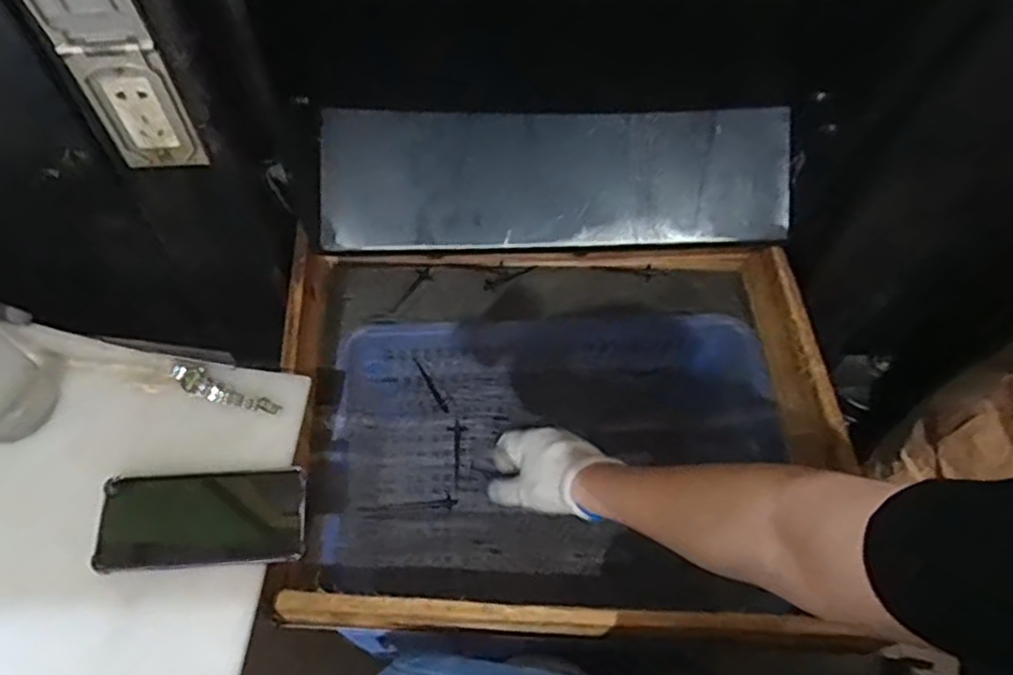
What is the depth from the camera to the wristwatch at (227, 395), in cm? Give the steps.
Edge pixels: (174, 365), (276, 414)
True size parallel to the image plane ≈ 9.7 cm
Size in pixels = √((276 − 174)² + (414 − 365)²) = 113 px
Focal length ≈ 690 px
Distance from the camera = focal length × true size / size in pixels = 690 × 9.7 / 113 = 59.2 cm
